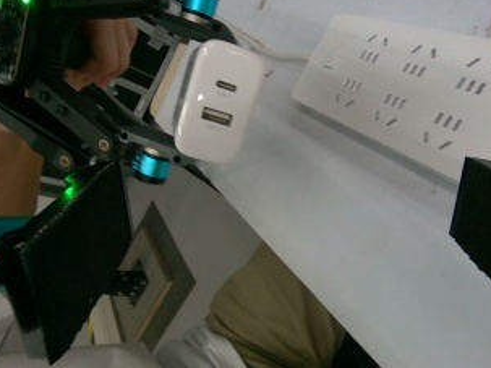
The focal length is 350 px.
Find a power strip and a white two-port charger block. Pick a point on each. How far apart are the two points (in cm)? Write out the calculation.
Power strip: at (449, 96), depth ≈ 22.4 cm
White two-port charger block: at (224, 77), depth ≈ 14.1 cm
Gap across the image ≈ 13.7 cm
Depth gap = 22.4 - 14.1 = 8.3 cm
Straight-line distance = √(gap across the image² + depth gap²) = √(13.7² + 8.3²) = 16.0 cm
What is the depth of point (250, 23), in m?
0.46
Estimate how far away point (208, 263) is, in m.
1.22
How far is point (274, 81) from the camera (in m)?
0.39
